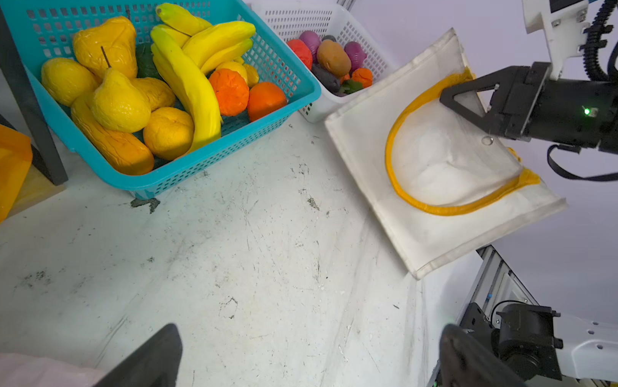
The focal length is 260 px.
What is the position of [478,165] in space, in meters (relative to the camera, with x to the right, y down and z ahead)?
(0.233, -0.036, 0.348)

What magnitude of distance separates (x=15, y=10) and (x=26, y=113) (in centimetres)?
17.1

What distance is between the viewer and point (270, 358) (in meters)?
0.32

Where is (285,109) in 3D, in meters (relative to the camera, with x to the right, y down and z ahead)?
(-0.035, -0.119, 0.390)

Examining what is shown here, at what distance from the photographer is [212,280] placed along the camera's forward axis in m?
0.33

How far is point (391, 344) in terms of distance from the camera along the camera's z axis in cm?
40.6

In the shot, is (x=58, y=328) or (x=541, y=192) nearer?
(x=58, y=328)

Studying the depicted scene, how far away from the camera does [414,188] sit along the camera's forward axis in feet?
1.31

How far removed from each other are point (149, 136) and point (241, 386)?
1.008ft

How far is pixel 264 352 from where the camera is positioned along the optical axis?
0.32m

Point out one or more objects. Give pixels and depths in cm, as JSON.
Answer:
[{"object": "white tote", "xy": [449, 237], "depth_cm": 41.2}]

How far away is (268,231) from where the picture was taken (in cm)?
40.3

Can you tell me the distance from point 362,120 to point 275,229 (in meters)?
0.23

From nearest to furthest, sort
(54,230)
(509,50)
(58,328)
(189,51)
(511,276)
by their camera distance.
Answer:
(58,328), (54,230), (189,51), (509,50), (511,276)

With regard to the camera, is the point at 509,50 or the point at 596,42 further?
the point at 509,50

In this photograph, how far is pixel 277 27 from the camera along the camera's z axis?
1.910 ft

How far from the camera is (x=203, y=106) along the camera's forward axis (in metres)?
0.33

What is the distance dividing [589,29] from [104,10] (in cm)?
55.2
